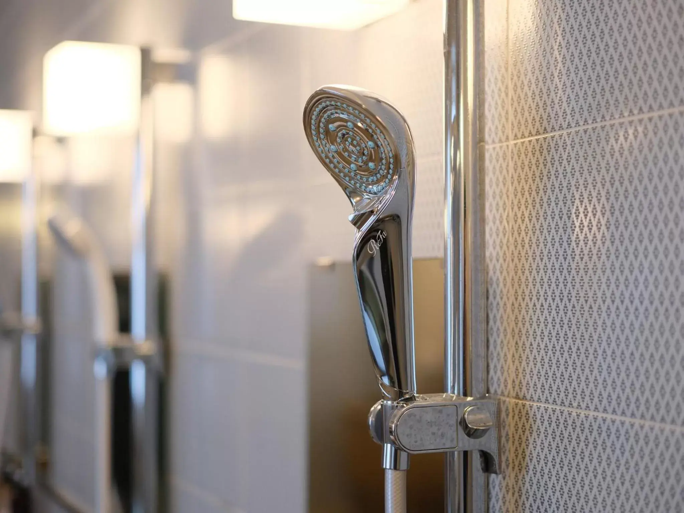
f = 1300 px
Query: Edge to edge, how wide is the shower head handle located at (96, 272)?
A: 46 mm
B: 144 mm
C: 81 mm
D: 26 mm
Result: D
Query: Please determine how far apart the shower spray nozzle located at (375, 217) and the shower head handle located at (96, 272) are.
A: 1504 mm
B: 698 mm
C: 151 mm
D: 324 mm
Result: B
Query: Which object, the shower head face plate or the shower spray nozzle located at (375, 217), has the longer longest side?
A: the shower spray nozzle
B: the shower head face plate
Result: A
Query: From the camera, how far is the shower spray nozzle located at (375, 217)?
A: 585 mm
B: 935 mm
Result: B
